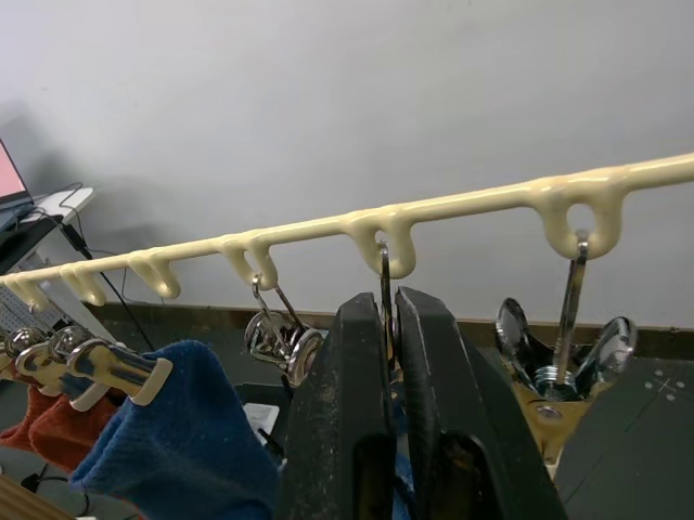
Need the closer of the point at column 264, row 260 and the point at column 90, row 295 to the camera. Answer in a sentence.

The point at column 264, row 260 is closest.

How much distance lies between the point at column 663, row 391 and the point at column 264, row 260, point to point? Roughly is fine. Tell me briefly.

Just about 44 in.

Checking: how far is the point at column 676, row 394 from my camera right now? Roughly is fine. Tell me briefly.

Roughly 36 in from the viewpoint.

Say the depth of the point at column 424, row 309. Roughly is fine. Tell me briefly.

Roughly 3 in.

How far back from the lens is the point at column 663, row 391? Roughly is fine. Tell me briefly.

About 36 in from the camera.

